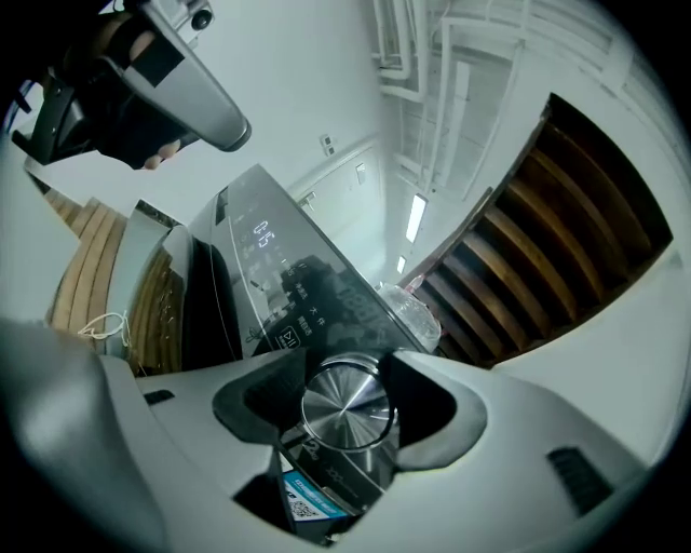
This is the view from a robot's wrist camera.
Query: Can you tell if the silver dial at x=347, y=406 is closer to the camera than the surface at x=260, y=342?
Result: yes
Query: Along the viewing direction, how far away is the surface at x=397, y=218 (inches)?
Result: ~124.4 in
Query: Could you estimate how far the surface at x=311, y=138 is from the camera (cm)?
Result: ~115.4 cm
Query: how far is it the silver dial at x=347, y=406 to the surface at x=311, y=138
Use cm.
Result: ~167.5 cm
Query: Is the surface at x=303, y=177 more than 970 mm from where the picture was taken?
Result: yes
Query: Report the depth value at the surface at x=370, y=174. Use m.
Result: ~1.879 m
